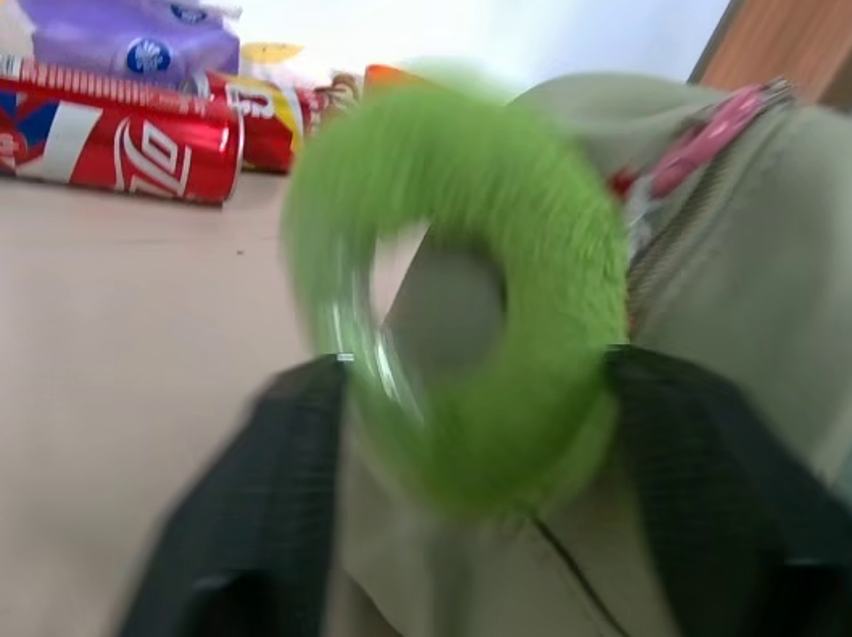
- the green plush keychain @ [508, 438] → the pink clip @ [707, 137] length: 6.1 cm
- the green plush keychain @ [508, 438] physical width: 5.9 cm
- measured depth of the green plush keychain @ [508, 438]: 10.8 cm
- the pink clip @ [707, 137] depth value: 10.8 cm
